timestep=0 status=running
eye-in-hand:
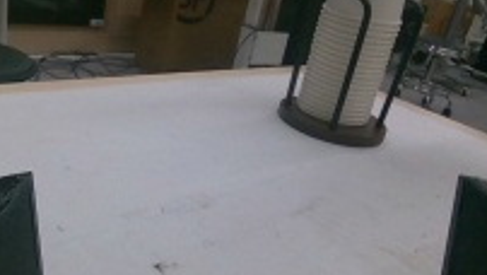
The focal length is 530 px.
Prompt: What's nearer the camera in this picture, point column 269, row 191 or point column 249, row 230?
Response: point column 249, row 230

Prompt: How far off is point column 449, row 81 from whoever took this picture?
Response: approximately 4119mm

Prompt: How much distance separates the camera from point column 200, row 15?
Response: approximately 2799mm

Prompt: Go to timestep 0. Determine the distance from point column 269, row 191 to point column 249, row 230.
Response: approximately 60mm

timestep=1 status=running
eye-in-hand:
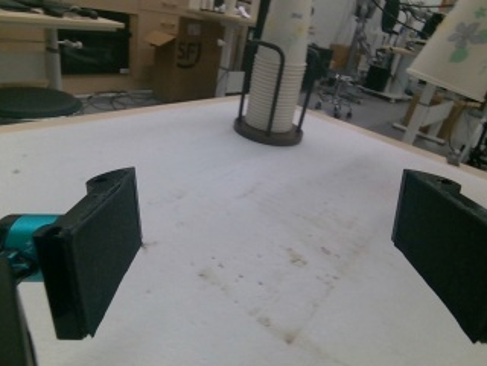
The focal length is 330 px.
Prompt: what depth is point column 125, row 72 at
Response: approximately 2816mm

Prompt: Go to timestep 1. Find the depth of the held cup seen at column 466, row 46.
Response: approximately 282mm

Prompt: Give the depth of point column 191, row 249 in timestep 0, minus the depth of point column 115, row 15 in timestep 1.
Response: -2282mm

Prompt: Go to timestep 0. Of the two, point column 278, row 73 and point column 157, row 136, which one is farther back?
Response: point column 278, row 73

